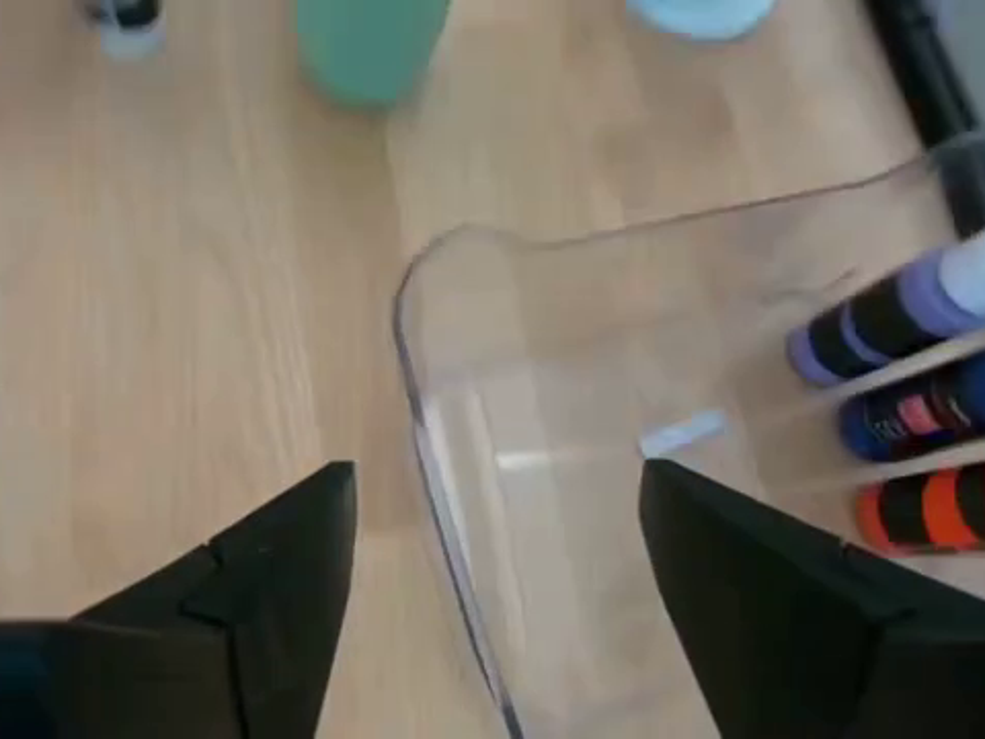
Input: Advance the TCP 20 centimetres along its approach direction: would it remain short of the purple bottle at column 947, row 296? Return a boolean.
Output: False
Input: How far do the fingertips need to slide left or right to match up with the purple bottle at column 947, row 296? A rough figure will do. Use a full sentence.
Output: The sideways correction needed to align the end effector with the purple bottle at column 947, row 296 is 17 centimetres to the right.
